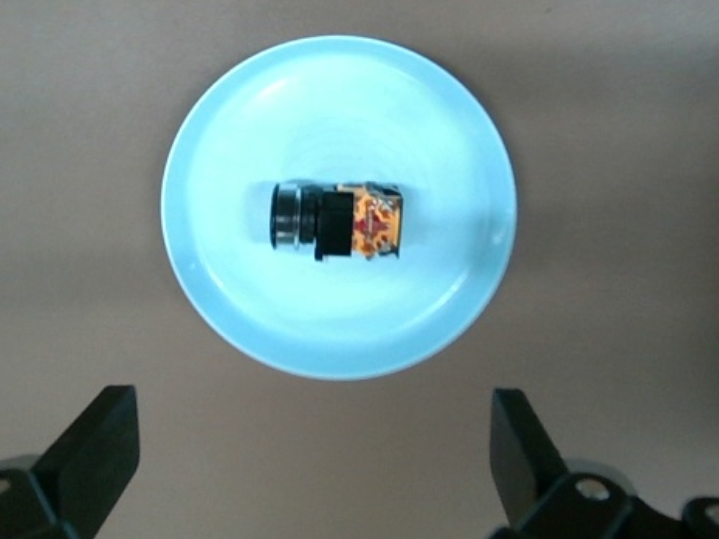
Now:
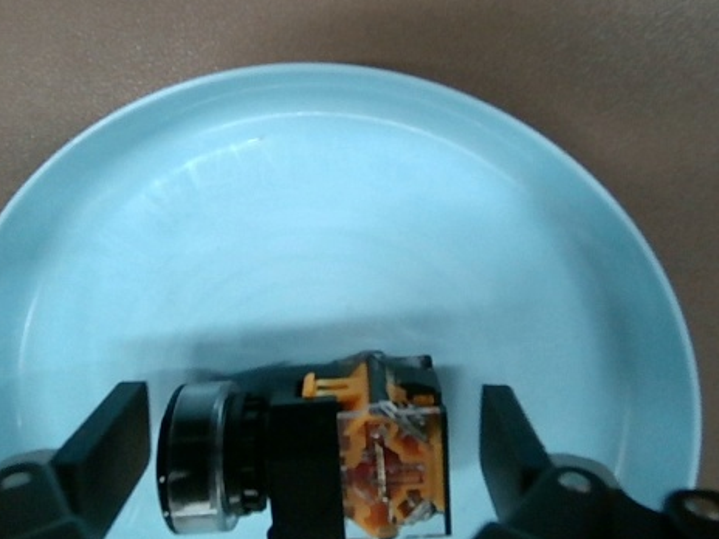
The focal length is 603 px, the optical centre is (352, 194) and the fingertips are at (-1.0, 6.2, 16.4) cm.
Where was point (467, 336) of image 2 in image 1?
[415, 176]
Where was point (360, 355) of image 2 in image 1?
[364, 182]
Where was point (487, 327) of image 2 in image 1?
[425, 172]
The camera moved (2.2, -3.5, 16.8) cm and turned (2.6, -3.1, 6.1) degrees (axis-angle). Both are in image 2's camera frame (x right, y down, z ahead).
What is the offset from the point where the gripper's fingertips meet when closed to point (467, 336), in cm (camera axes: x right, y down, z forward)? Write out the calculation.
Match in image 1: (415, 176)
Lens distortion: small
With the camera's turn undone = (415, 176) rotated by (-2.6, 3.1, -6.1) degrees = (447, 195)
Shift in y = 195 - 336 = -141 px
Pixels from centre = 195 - 194 = 1 px
Depth = (focal length * move down - pixels from centre * move ahead) / shift = (603 * (-3.5) - 1 * 16.8) / (-141) = (-2110.5 - 16.8) / (-141) = -2127.3 / (-141) = 15.1 cm
Right of the camera = (x - centre x) * depth / focal length = (467 - 352) * 15.1 / 603 = 2.9 cm
Down from the camera = (y - centre y) * depth / focal length = (336 - 194) * 15.1 / 603 = 3.6 cm
Offset = (right, down, depth) - fingertips = (2.9, 3.6, 15.1) - (-1.0, 6.2, 16.4) = (3.9, -2.6, -1.3) cm
Between the fingers? no
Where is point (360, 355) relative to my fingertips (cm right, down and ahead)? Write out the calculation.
Match in image 1: (364, 182)
Lens distortion: small
With the camera's turn undone = (364, 182) rotated by (-2.6, 3.1, -6.1) degrees = (397, 206)
Shift in y = 206 - 355 = -149 px
Pixels from centre = 206 - 194 = 12 px
Depth = (focal length * move down - pixels from centre * move ahead) / shift = (603 * (-3.5) - 12 * 16.8) / (-149) = (-2110.5 - 201.6) / (-149) = -2312.1 / (-149) = 15.5 cm
Right of the camera = (x - centre x) * depth / focal length = (360 - 352) * 15.5 / 603 = 0.2 cm
Down from the camera = (y - centre y) * depth / focal length = (355 - 194) * 15.5 / 603 = 4.1 cm
Offset = (right, down, depth) - fingertips = (0.2, 4.1, 15.5) - (-1.0, 6.2, 16.4) = (1.2, -2.1, -0.9) cm
Between the fingers? no
